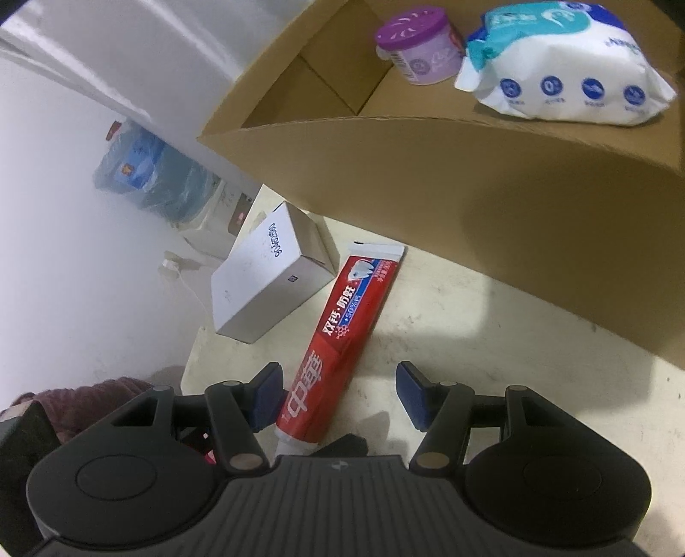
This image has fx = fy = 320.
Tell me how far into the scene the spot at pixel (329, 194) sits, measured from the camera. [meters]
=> 0.180 m
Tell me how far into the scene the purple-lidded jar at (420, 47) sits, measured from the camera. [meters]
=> 0.193 m
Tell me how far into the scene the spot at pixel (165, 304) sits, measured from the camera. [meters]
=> 1.096 m
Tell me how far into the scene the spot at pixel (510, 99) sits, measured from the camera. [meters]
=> 0.148 m
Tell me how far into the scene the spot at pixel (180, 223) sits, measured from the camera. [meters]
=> 1.009 m
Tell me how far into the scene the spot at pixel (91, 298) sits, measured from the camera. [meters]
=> 0.861 m
